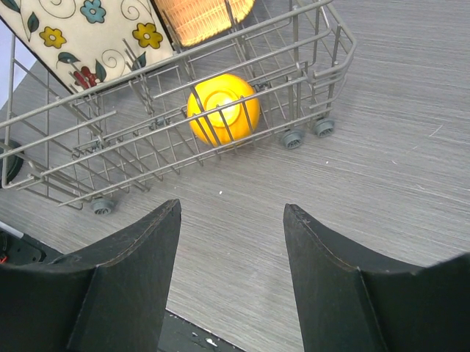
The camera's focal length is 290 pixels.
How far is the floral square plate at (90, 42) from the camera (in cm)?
44.7
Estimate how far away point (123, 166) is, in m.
0.506
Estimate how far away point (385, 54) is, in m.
0.490
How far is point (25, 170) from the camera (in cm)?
56.6
